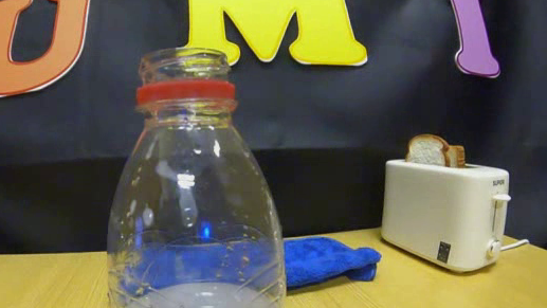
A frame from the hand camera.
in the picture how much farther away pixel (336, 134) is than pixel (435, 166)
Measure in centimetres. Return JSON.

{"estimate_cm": 10.7}

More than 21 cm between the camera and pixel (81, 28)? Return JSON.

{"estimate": true}

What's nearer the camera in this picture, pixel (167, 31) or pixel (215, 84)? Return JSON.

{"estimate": "pixel (215, 84)"}

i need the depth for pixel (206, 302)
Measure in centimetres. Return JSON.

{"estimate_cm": 7.8}

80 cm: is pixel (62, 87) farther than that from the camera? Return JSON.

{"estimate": false}

